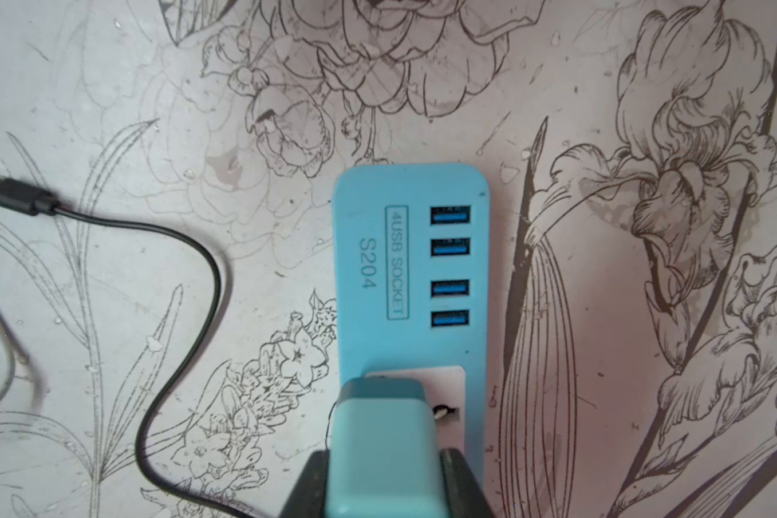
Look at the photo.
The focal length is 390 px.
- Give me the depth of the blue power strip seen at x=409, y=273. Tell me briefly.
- Depth: 12 cm.
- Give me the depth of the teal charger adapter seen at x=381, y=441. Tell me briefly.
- Depth: 9 cm.
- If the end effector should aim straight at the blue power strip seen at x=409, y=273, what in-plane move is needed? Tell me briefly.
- Shift it 1 cm to the right and 3 cm up.
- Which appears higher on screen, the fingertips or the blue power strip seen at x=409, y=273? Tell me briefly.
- The blue power strip seen at x=409, y=273 is higher in the image.
